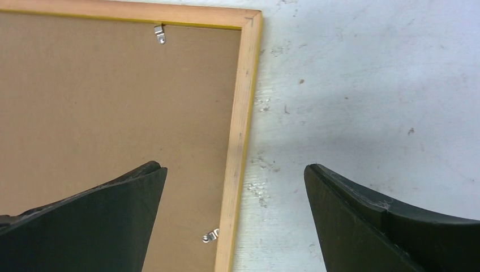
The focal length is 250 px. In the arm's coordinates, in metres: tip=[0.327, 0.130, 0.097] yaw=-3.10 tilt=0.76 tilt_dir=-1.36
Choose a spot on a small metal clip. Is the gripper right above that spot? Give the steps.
Small metal clip: pixel (209, 237)
Going straight down, the gripper lands at: (250, 142)
Gap right in the picture ~ -0.043 m
Gap up in the picture ~ -0.102 m
Picture right, in the arm's axes = (cos(yaw), sin(yaw)) = (cos(-3.10), sin(-3.10)) = (-0.999, -0.042)
Picture up, in the arm's axes = (-sin(yaw), cos(yaw)) = (0.042, -0.999)
Move = gap right * picture right + gap up * picture up = -0.043 * (-0.999, -0.042) + (-0.102) * (0.042, -0.999) = (0.039, 0.104) m
New position = tip + move = (0.327, 0.130) + (0.039, 0.104) = (0.366, 0.234) m
Length of the move = sqrt(0.039**2 + 0.104**2) = 0.111 m
Lined up (within 0.02 m)? 0.111 >= 0.02, so no
